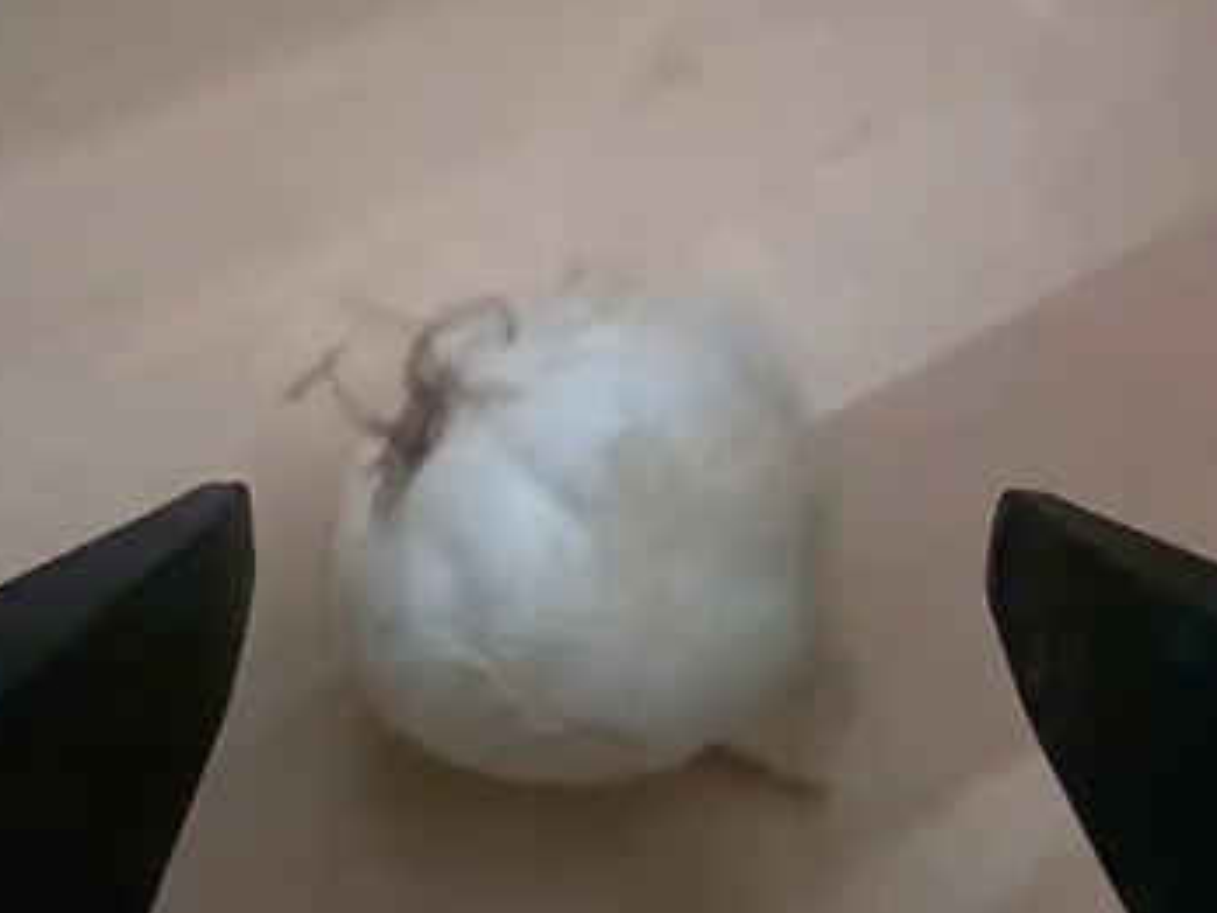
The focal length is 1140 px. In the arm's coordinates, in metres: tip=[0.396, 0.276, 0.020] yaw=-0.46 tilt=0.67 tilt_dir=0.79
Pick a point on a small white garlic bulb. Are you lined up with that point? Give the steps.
Small white garlic bulb: at (582, 533)
Where the gripper would land if lowered straight down: (594, 547)
Error right in the image ≈ -0.006 m
Error up in the image ≈ -0.001 m
Image right, in the arm's axes = (cos(yaw), sin(yaw)) = (cos(-0.46), sin(-0.46)) = (0.896, -0.444)
Image up, in the arm's axes = (-sin(yaw), cos(yaw)) = (0.444, 0.896)
Move = error right × image right + error up × image up = -0.006 × (0.896, -0.444) + (-0.001) × (0.444, 0.896) = (-0.006, 0.002) m
Goal = tip + move = (0.396, 0.276) + (-0.006, 0.002) = (0.390, 0.278) m
Length of the move = √((-0.006)² + 0.002²) = 0.006 m
Lined up (within 0.02 m)? 0.006 < 0.02, so yes
